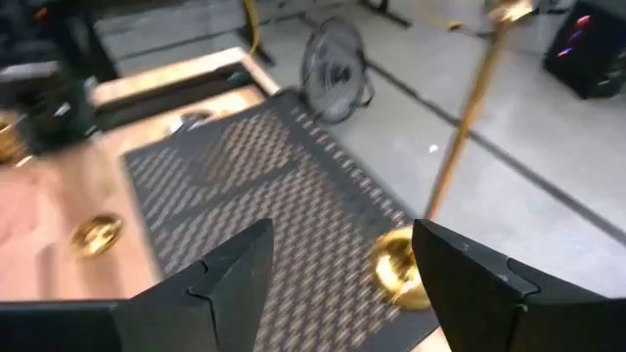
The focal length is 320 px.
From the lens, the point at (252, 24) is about 91.7 inches away.
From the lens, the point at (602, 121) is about 74.5 inches away.
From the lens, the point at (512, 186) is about 61.7 inches away.
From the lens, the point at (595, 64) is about 76.5 inches away.
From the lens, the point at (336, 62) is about 66.2 inches away.
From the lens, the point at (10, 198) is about 19.0 inches away.
